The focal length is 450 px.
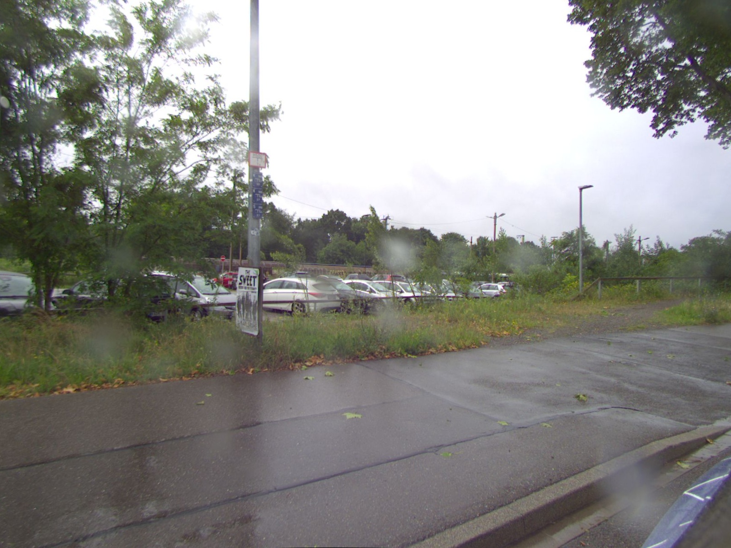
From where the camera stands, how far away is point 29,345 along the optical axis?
5.29 metres

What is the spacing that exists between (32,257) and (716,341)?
12963 mm

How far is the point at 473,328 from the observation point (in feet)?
32.5

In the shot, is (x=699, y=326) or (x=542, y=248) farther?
(x=542, y=248)

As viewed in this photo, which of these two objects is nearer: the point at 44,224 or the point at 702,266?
the point at 44,224

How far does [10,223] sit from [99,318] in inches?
119

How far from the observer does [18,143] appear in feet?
23.7

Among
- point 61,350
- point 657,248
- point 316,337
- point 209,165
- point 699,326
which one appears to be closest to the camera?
point 61,350

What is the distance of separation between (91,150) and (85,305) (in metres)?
3.34

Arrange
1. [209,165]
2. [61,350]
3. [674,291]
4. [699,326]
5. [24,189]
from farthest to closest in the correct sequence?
[674,291], [699,326], [209,165], [24,189], [61,350]

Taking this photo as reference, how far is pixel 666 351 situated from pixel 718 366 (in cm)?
96

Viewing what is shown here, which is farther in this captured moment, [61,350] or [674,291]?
[674,291]

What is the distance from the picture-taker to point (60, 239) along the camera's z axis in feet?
23.9

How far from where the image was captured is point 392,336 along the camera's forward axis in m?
7.69

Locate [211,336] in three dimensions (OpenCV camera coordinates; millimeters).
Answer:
(-2045, 795, 5880)

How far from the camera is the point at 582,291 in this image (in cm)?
1774

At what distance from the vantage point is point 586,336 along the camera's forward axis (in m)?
9.20

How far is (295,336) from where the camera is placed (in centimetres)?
733

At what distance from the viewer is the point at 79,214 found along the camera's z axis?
750 centimetres

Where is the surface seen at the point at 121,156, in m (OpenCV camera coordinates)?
(-4.45, -2.06, 7.94)

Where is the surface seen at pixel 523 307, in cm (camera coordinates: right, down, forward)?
(511, 104, 1521)

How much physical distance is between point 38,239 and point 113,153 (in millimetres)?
1963

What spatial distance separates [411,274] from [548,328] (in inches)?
534
